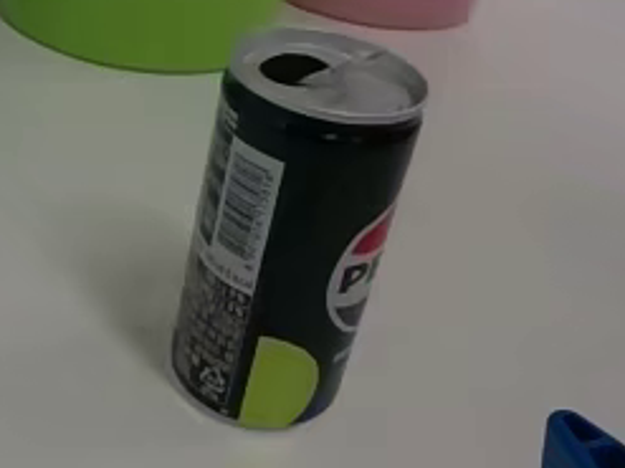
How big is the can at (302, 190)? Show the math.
Real size ≈ 11.4 cm
Endpoints: (252, 427), (336, 34)
Apparent size = √((336 − 252)² + (427 − 34)²) = 402 px
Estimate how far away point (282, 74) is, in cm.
26.0
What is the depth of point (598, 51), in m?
0.60
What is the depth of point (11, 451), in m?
0.27
